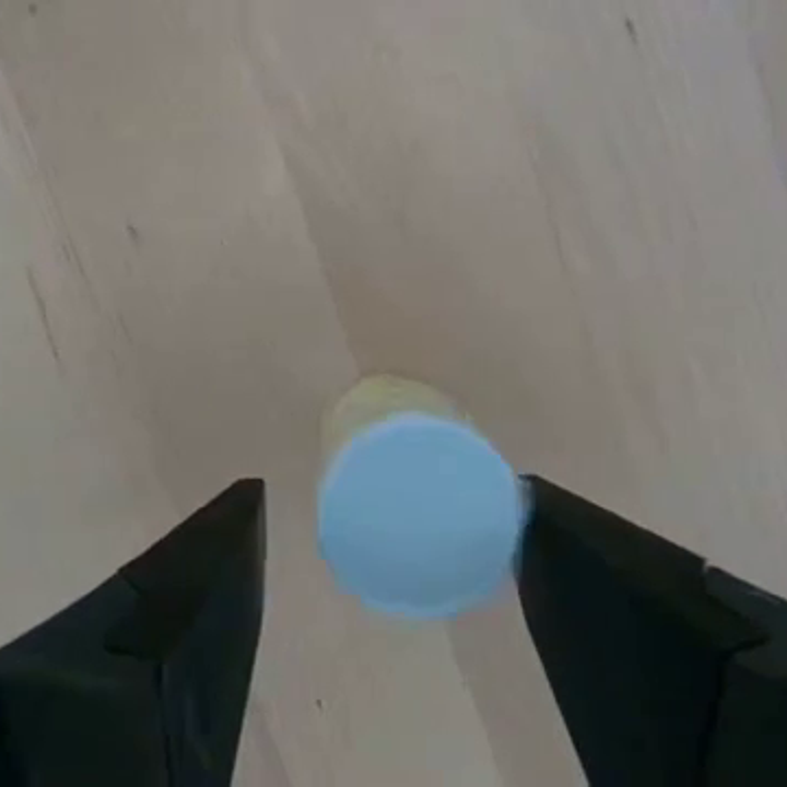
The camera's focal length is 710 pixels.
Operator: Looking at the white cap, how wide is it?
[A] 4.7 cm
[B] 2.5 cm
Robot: [B]
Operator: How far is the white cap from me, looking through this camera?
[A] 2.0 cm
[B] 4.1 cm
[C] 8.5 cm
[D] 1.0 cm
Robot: [C]
